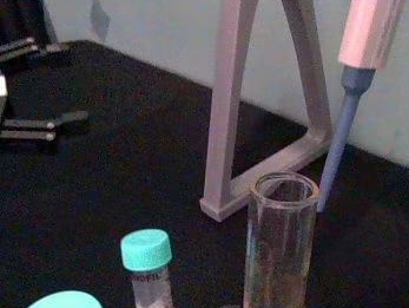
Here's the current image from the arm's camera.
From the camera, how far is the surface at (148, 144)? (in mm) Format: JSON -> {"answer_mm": 521}
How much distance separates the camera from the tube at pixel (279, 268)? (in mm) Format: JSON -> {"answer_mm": 115}
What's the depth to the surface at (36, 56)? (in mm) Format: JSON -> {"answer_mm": 382}
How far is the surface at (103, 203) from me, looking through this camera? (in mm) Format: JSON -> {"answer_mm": 437}
